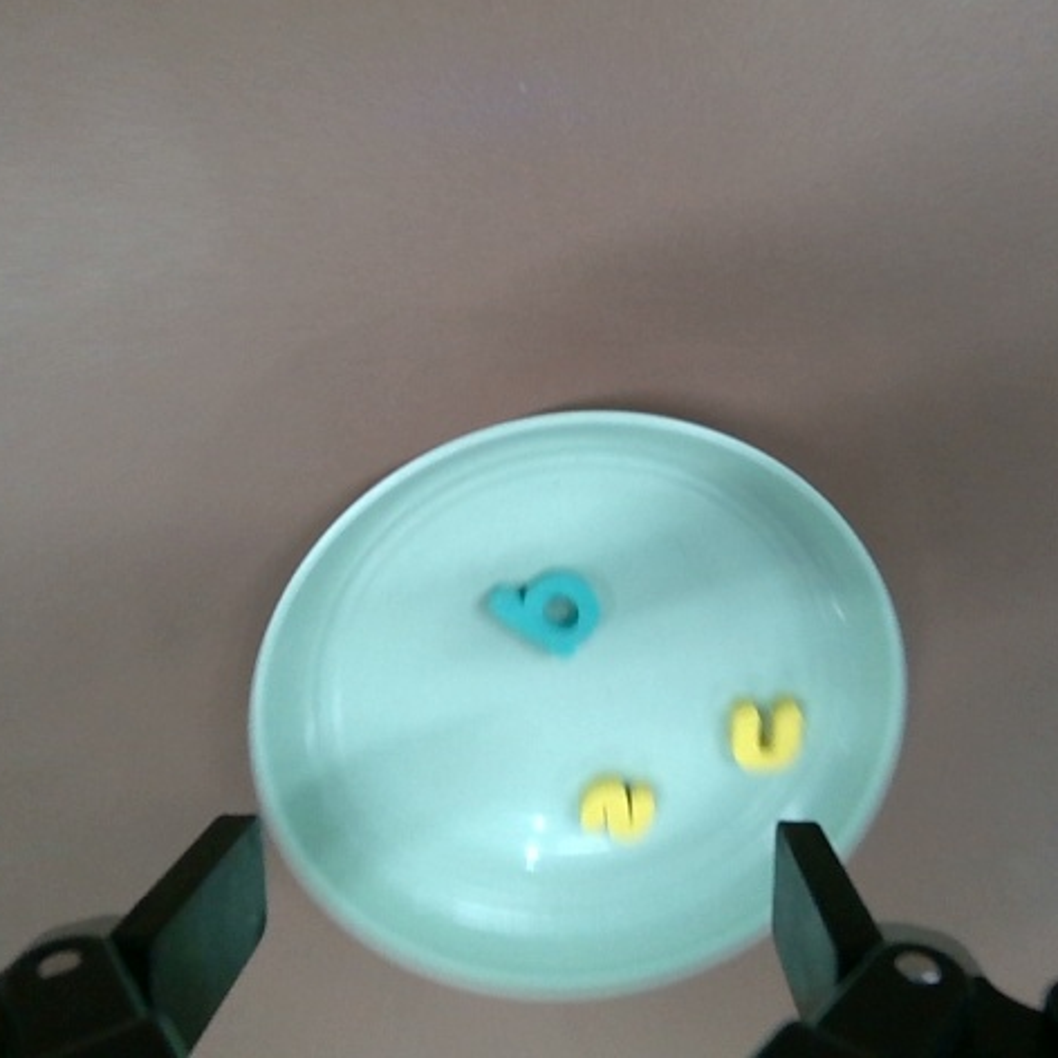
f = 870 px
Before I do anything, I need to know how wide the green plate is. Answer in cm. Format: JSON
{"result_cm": 19.7}

